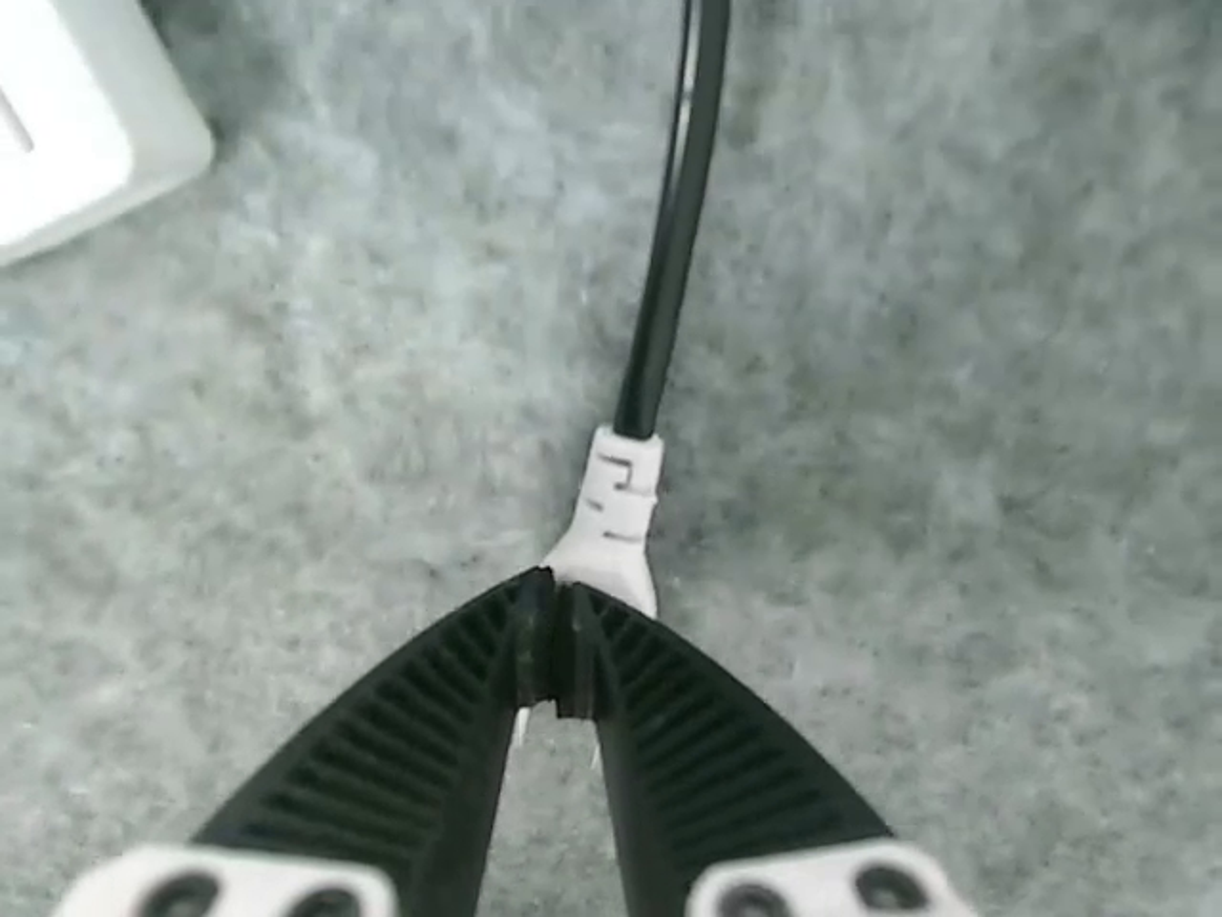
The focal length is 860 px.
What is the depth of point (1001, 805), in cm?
14.6
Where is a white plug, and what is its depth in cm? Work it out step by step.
Location: (615, 505)
Endpoints: (598, 589), (657, 436)
Apparent size = sqrt((657 - 598)**2 + (589 - 436)**2) = 164 px
Physical size ~ 2.4 cm
Depth = focal length * physical size / apparent size = 860 * 2.4 / 164 = 12.6 cm
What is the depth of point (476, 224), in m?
0.105
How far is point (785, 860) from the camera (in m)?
0.076
